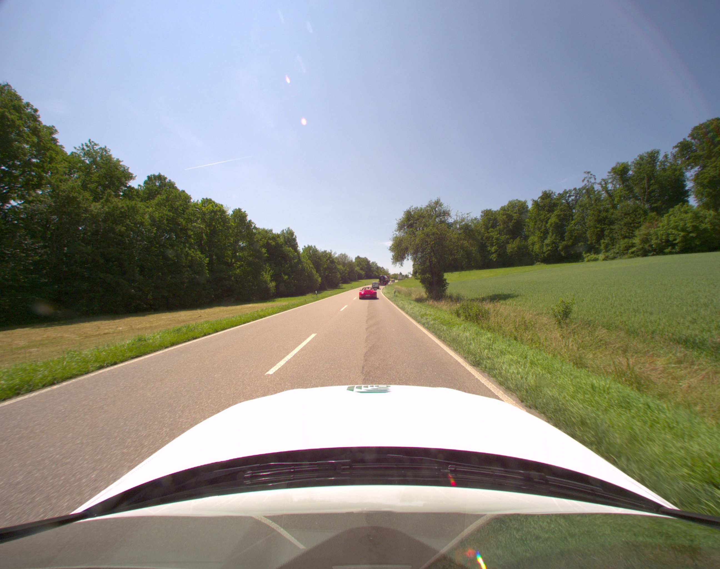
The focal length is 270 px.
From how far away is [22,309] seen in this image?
86.8 feet

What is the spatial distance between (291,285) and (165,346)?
6473 centimetres

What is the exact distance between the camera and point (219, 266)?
4890cm

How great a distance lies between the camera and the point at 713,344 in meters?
8.19

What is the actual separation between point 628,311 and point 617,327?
208 cm

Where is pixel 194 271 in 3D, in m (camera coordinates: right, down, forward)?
(-25.64, -1.64, 40.61)

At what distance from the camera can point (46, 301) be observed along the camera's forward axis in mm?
25414

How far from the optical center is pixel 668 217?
74.1m

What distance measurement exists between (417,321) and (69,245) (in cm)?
3924

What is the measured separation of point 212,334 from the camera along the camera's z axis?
9148 mm

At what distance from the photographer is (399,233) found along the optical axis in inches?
1292

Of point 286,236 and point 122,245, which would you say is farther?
point 286,236

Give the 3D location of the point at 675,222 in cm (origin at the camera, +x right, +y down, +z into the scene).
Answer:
(8176, -1564, 7089)

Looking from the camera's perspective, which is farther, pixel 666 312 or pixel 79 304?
pixel 79 304

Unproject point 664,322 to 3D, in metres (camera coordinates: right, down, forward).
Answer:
(11.78, 1.52, 10.61)

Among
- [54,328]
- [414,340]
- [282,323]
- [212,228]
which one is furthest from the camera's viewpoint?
[212,228]

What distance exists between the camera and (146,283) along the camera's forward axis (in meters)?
33.3

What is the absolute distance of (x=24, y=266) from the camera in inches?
950

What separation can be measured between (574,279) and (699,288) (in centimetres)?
2206

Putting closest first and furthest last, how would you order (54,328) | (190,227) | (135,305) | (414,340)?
(414,340)
(54,328)
(135,305)
(190,227)

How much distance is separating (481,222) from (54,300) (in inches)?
1847

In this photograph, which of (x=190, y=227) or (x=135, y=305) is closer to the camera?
(x=135, y=305)

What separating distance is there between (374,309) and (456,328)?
871 cm
